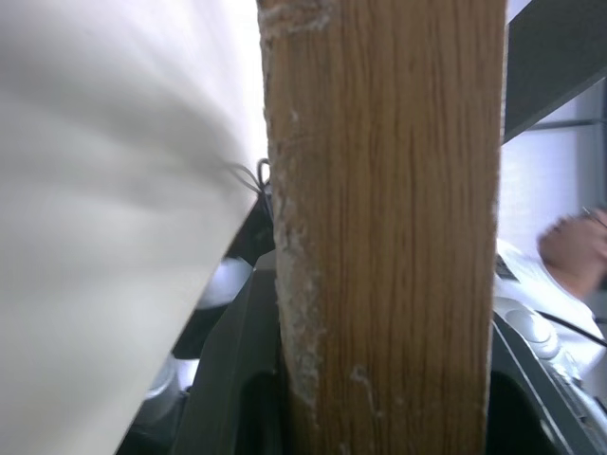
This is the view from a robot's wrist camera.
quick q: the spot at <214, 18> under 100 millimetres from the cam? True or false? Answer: false
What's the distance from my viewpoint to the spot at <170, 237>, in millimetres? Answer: roughly 203 millimetres
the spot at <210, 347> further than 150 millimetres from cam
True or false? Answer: false
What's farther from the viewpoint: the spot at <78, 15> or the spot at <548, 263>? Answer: the spot at <548, 263>
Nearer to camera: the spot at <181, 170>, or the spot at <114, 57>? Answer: the spot at <114, 57>
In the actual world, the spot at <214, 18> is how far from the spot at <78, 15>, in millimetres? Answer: roughly 121 millimetres
